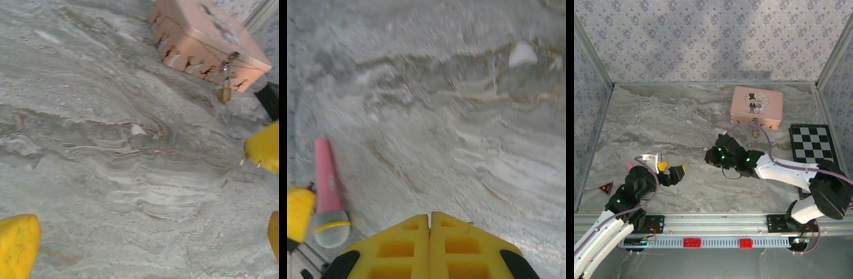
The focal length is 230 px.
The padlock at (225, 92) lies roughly 419mm from the fingertips.
